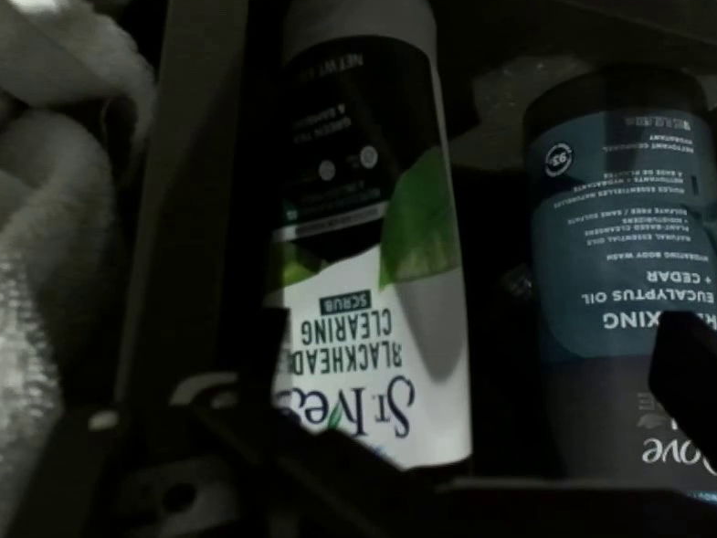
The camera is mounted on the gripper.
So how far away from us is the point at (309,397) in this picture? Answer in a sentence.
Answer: The point at (309,397) sits 0.171 metres from the camera.
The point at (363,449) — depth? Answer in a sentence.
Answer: Measured from the camera, the point at (363,449) is 0.095 metres away.
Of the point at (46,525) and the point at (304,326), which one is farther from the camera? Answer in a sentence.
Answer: Depth comparison of the point at (304,326) and the point at (46,525): the farther is the point at (304,326).
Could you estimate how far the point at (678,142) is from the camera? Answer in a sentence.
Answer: The distance from the camera to the point at (678,142) comes out to 0.216 metres.
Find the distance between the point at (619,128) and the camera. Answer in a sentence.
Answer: The z-distance from the camera to the point at (619,128) is 0.218 metres.
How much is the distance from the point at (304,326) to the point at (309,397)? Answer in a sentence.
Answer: The 3D distance between the point at (304,326) and the point at (309,397) comes to 0.018 metres.
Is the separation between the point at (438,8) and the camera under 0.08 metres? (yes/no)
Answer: No.
